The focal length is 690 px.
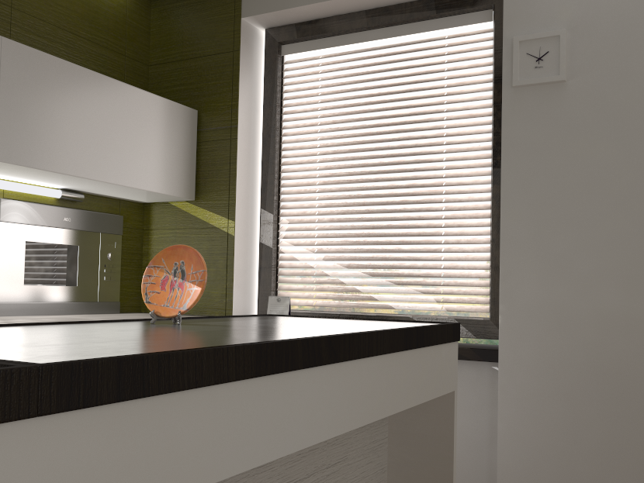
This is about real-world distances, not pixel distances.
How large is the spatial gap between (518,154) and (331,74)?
1043 centimetres

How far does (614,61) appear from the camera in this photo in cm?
234

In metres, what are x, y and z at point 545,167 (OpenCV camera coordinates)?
(0.79, -0.26, 2.42)

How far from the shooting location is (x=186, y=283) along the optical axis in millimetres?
1645

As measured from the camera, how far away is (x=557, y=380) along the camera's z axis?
2.35 meters

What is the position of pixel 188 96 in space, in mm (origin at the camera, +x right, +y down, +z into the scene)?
(-645, -702, 3361)

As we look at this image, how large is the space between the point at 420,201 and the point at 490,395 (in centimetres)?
87

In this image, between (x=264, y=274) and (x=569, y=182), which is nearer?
(x=569, y=182)

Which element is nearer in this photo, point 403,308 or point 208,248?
point 403,308

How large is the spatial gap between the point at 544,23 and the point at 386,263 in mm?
1157

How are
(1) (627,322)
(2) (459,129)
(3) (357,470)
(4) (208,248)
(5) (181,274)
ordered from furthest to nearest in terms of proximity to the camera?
(2) (459,129) > (4) (208,248) > (1) (627,322) > (3) (357,470) > (5) (181,274)

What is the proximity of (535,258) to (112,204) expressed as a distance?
76.9 inches

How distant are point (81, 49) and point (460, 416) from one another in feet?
7.48

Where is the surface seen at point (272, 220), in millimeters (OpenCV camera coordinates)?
(-234, -99, 3267)

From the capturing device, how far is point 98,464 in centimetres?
79

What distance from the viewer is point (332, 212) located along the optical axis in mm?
3161

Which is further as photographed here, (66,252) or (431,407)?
(66,252)

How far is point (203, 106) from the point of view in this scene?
10.9 feet

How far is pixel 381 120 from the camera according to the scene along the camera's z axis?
12.9 meters

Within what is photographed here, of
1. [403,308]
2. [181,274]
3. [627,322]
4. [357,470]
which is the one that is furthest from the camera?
[403,308]

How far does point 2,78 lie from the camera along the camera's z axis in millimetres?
2380

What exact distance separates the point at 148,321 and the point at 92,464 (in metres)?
0.98

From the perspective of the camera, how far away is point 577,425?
231 cm
